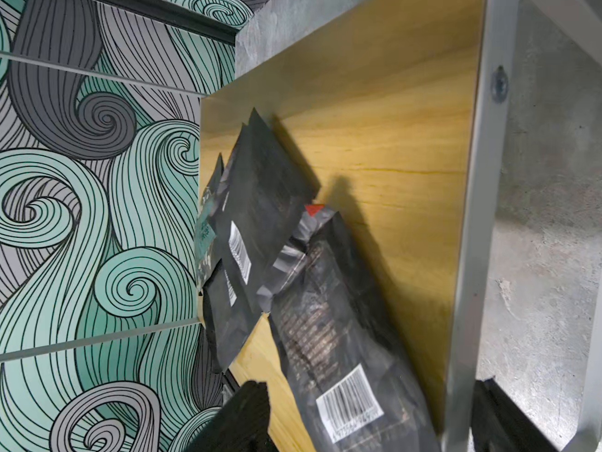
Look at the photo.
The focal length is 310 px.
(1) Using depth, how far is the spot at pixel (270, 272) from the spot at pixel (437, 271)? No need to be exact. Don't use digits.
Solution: nine centimetres
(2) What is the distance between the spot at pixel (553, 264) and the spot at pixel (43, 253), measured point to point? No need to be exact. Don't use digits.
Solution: eighty centimetres
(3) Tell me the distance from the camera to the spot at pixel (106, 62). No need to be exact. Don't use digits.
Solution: sixty-eight centimetres
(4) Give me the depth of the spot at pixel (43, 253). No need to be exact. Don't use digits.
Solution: sixty-seven centimetres
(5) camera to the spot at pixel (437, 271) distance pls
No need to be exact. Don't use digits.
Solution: eight centimetres
